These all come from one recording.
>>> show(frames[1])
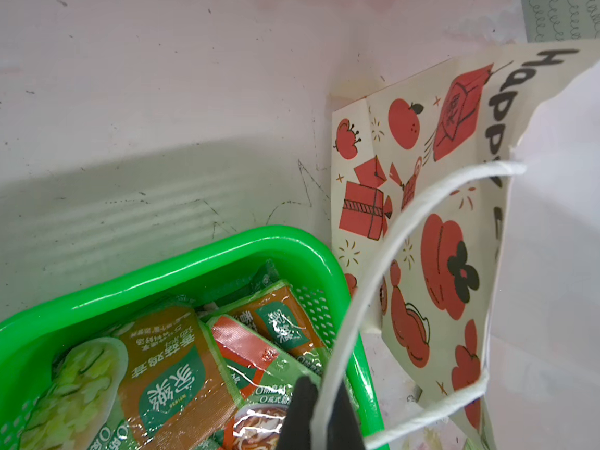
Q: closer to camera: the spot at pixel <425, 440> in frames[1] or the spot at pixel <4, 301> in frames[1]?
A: the spot at pixel <4, 301> in frames[1]
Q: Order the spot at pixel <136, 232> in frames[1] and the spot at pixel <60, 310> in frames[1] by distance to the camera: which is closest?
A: the spot at pixel <60, 310> in frames[1]
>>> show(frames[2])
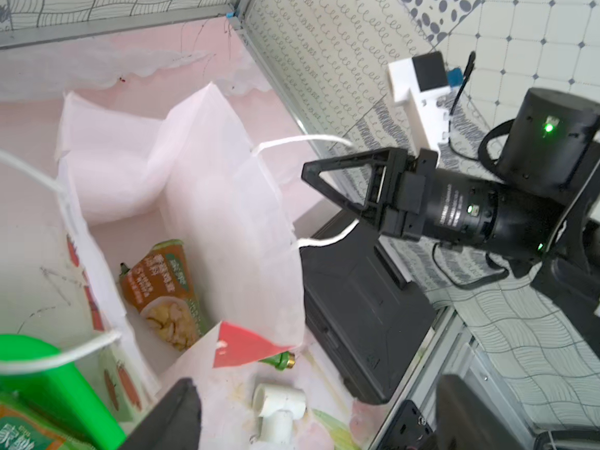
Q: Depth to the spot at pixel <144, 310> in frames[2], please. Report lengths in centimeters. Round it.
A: around 43 cm
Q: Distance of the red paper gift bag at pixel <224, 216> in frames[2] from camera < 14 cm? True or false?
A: false
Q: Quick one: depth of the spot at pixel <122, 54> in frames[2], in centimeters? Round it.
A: around 54 cm
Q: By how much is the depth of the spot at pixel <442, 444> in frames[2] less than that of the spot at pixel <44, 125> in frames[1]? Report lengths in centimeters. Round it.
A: 20 cm
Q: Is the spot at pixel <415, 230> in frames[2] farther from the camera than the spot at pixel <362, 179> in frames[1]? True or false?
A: false
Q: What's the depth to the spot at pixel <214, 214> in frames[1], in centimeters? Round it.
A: around 35 cm
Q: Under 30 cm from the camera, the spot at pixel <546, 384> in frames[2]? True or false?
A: false
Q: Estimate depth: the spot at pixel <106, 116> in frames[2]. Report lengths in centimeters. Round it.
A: around 25 cm
